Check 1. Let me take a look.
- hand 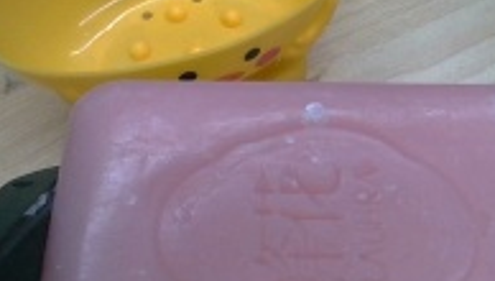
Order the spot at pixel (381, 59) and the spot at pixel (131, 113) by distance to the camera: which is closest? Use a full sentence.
Of the spot at pixel (381, 59) and the spot at pixel (131, 113), the camera is closer to the spot at pixel (131, 113).
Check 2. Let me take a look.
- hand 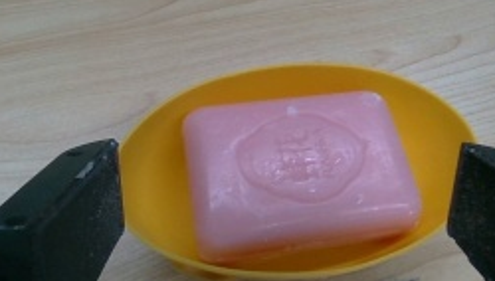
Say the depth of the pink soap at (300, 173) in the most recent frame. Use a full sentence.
The camera is separated from the pink soap at (300, 173) in the most recent frame by 14.2 centimetres.
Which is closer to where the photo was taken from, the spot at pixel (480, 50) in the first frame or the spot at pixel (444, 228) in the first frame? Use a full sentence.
Of the spot at pixel (480, 50) in the first frame and the spot at pixel (444, 228) in the first frame, the one in front from the camera's view is the spot at pixel (444, 228) in the first frame.
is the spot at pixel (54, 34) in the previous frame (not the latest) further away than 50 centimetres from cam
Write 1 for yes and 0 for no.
0
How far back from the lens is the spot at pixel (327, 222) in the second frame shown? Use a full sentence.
The camera sees the spot at pixel (327, 222) in the second frame shown at a depth of 13.7 centimetres.
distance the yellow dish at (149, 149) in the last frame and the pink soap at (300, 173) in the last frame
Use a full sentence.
Measured in 3D, the distance from the yellow dish at (149, 149) in the last frame to the pink soap at (300, 173) in the last frame is 5.3 centimetres.
